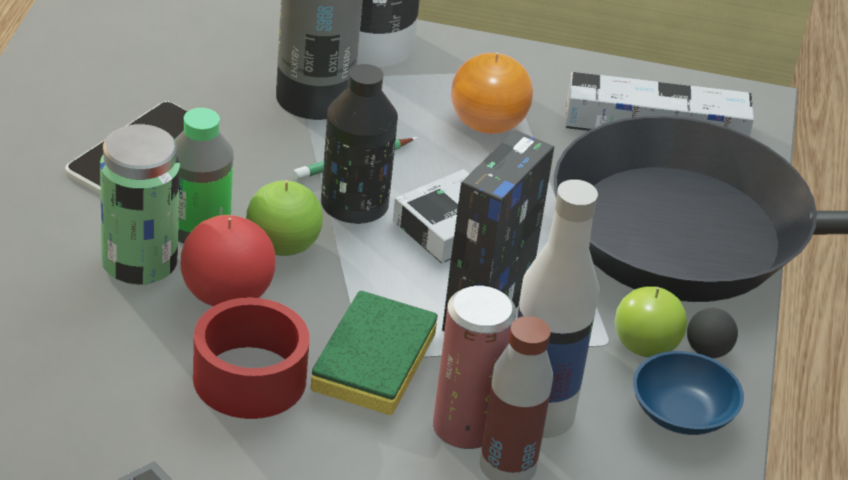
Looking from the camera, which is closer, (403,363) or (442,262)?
(403,363)

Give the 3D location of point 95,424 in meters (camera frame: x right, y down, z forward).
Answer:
(-0.261, 0.147, 1.646)

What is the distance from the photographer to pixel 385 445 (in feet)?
5.44

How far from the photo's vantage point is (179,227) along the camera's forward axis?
5.963 ft

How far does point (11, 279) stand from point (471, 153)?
1.502ft

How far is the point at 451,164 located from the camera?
1.95 m

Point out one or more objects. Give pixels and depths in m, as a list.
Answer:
- bottle (203, 171): 1.773 m
- jar (139, 204): 1.715 m

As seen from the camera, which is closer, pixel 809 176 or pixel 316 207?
pixel 316 207

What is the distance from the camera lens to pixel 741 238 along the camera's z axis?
1898 mm

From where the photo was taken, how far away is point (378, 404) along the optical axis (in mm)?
1676

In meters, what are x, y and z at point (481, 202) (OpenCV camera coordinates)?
(0.046, -0.030, 1.663)

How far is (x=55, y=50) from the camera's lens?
6.675ft

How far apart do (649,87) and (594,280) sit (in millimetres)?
457

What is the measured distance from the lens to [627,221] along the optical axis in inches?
74.87

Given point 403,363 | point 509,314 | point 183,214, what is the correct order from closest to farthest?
point 509,314 → point 403,363 → point 183,214

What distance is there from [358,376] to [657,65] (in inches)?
23.40

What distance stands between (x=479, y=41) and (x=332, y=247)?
371mm

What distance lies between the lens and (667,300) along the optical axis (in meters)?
1.74
